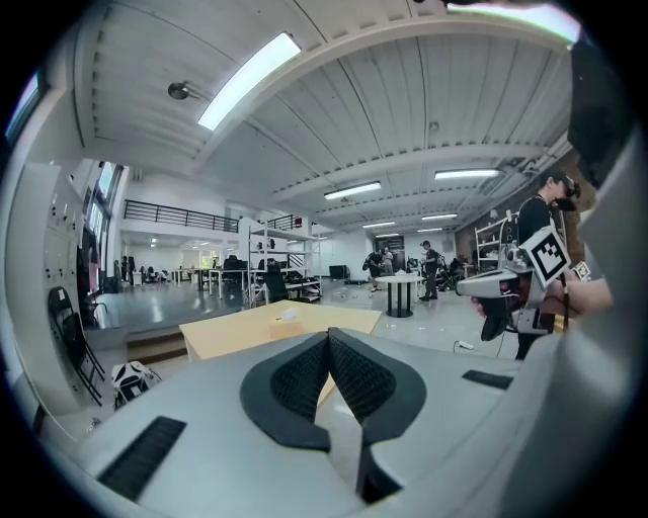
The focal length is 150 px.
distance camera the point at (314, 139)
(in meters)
It's 1.795 meters away.
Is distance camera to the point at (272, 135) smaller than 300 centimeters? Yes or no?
Yes.
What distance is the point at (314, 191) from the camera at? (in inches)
136.6 inches or so.
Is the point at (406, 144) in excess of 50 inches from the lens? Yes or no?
Yes.
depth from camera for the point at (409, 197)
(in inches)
The camera is 145.6 inches from the point at (409, 197).
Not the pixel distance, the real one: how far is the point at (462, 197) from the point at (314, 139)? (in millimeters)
Roughly 4424 millimeters in a straight line.
